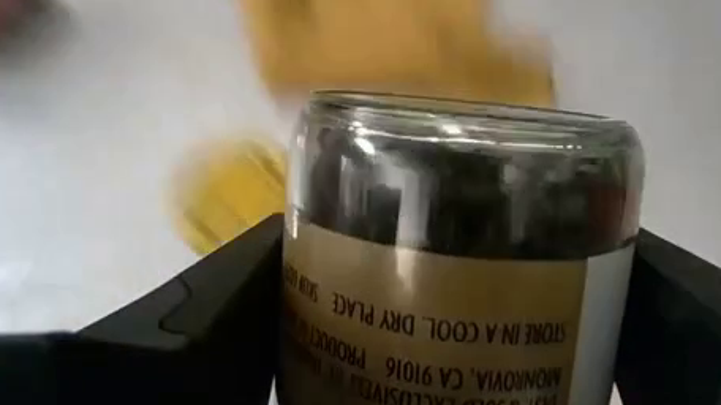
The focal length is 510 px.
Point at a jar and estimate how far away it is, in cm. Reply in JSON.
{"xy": [460, 233], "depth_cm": 6.9}
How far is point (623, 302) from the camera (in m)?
0.078
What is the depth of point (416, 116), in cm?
7.6
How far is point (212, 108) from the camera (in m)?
0.362
